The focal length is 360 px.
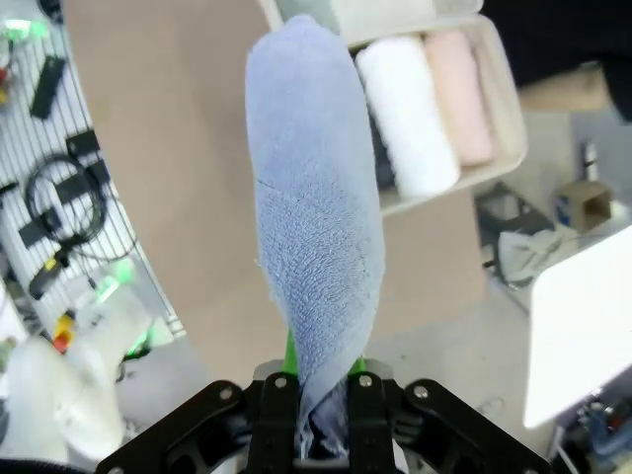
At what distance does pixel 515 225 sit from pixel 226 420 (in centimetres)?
135.4

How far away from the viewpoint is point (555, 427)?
7.578 ft

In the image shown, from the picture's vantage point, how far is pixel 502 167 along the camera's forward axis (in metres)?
0.456

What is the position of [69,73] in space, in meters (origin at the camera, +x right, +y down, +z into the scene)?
(-0.554, -0.386, 0.599)

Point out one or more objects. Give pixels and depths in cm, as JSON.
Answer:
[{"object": "pink towel", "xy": [457, 94], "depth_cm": 47.6}]

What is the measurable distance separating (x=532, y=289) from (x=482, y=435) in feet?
2.583

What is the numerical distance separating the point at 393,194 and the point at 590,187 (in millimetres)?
1636

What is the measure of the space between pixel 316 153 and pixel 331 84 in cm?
3.6

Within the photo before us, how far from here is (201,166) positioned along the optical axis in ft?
1.840

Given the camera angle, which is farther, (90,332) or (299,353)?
(90,332)

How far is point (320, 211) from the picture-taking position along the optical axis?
0.127 m

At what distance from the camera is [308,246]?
124 millimetres

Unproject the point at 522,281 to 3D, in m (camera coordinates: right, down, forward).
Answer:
(0.766, 0.135, 1.178)

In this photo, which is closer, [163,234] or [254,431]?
[254,431]

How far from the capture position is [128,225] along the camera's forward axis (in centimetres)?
73.4

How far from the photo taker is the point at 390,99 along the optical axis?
42.4 centimetres

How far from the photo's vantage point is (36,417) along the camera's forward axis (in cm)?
38.4

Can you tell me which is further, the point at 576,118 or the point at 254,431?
the point at 576,118
